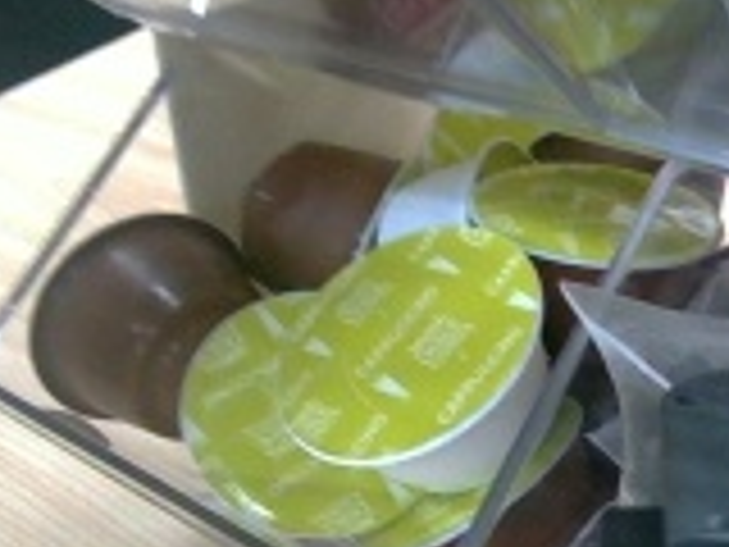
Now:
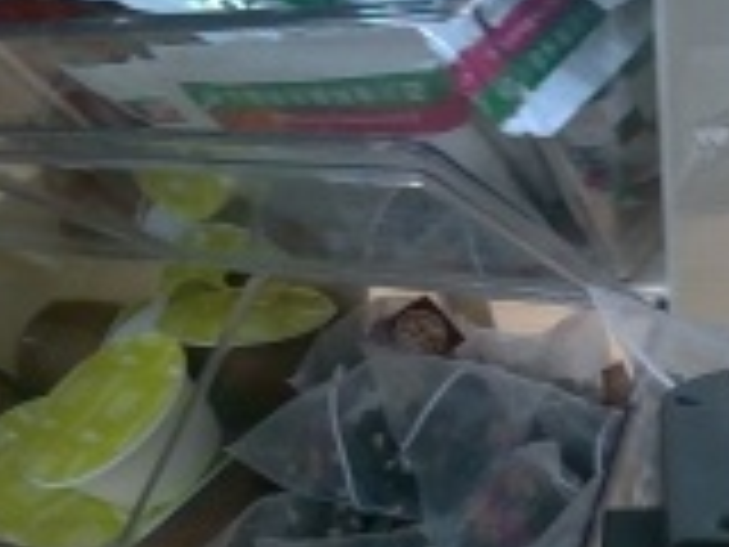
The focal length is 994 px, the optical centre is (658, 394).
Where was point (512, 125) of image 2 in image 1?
out of view
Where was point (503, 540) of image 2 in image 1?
out of view
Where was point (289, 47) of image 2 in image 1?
out of view
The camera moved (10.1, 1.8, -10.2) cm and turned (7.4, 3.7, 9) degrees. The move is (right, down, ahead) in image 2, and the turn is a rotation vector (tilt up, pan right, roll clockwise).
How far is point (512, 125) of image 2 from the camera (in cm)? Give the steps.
Match in image 1: out of view, so can't triangulate
Estimated depth ≈ 18.1 cm
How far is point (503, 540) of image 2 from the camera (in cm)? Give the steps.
Match in image 1: out of view, so can't triangulate
Estimated depth ≈ 25.0 cm
